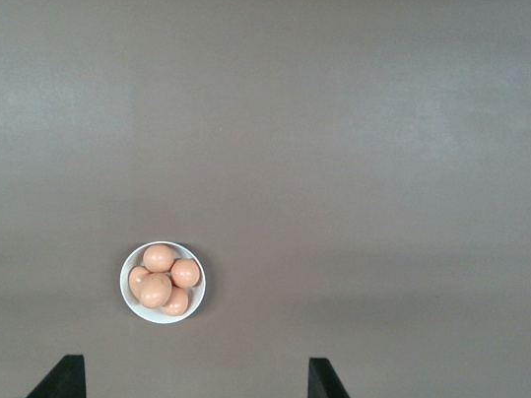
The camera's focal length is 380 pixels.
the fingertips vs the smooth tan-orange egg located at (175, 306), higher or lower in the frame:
lower
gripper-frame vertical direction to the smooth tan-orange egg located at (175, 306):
down
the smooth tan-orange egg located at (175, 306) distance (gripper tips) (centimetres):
37.5
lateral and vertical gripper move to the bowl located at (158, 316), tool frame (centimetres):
left 8.2; down 11.4
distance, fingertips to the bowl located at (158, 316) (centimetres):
40.3
